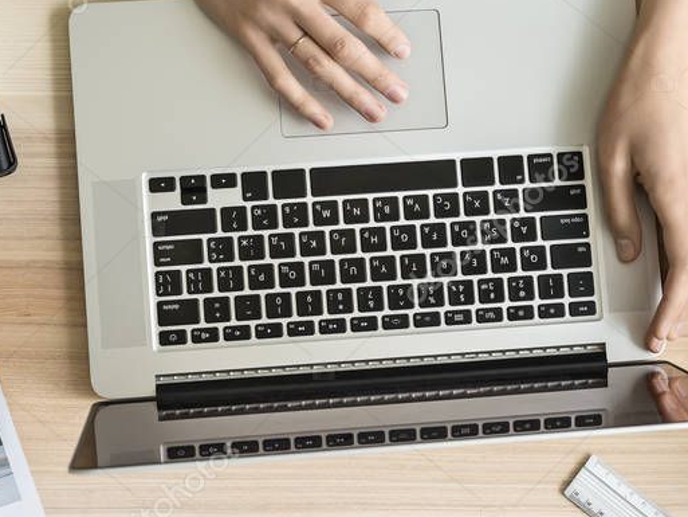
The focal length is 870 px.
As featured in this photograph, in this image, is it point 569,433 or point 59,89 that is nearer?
point 569,433

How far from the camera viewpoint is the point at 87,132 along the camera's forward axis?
2.50ft

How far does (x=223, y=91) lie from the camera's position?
30.0 inches

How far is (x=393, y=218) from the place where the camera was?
724mm

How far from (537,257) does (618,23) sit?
0.22 m

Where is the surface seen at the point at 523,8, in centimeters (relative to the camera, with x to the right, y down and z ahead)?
(16, -22, 76)

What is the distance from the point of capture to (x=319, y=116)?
0.74 meters

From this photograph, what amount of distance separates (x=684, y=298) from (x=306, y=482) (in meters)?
0.36

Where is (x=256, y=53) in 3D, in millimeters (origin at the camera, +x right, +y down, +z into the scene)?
(-72, -173, 758)

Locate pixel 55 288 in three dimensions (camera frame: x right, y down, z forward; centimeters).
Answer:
(-25, 3, 77)

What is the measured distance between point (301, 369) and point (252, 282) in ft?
0.27

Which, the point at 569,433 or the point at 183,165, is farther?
the point at 183,165

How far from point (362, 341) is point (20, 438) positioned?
0.30 metres

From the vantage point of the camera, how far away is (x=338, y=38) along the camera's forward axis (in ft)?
2.47

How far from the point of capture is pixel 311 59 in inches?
29.8

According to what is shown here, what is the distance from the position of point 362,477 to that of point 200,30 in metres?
0.41

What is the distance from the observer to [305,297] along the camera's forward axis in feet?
2.37

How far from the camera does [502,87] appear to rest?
0.75 metres

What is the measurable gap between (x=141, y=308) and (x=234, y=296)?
77 mm

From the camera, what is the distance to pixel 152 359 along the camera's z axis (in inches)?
28.7
